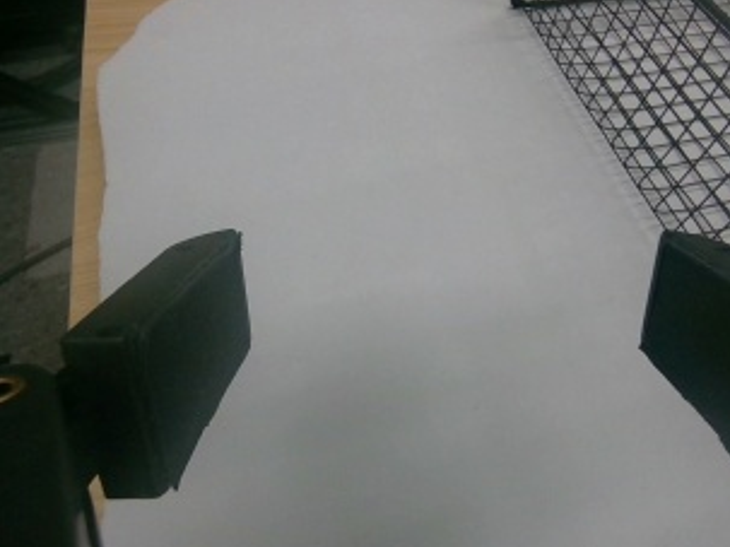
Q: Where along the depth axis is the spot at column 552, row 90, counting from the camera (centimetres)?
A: 25.9 centimetres
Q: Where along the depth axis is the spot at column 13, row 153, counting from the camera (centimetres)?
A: 116.4 centimetres
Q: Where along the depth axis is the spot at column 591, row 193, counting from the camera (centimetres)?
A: 21.9 centimetres
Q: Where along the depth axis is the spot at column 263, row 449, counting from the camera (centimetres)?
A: 16.3 centimetres
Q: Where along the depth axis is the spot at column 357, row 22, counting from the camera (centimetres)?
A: 29.3 centimetres
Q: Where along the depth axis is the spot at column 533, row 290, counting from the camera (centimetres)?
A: 19.2 centimetres
